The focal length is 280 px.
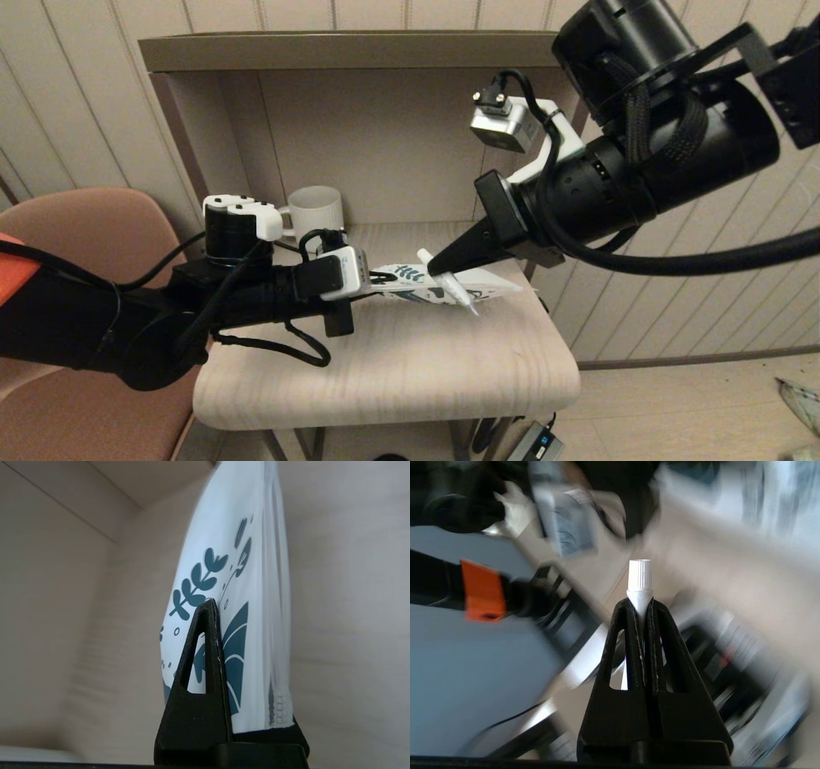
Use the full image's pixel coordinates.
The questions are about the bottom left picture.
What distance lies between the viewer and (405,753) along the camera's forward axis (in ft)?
0.412

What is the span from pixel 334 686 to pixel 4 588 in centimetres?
33.3

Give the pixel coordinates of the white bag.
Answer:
(235, 590)

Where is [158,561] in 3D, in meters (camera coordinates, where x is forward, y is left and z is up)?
(0.313, 0.053, 0.061)

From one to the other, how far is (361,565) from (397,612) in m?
0.037

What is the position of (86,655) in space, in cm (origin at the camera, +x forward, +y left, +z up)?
(32.4, 14.1, -4.9)

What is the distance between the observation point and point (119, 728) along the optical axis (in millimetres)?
239

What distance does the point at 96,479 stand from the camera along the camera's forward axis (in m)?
0.388

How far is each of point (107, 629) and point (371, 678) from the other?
10.37 inches

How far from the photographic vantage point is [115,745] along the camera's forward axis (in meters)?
0.234

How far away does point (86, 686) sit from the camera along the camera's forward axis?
0.979 ft

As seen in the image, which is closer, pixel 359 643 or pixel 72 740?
pixel 359 643

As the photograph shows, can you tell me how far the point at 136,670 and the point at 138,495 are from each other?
26.2cm

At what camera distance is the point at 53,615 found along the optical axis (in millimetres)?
329

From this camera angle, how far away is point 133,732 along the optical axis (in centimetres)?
22.8

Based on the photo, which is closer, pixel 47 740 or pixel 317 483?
pixel 317 483

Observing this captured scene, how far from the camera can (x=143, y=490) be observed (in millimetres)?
383

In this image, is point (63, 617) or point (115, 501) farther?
point (115, 501)
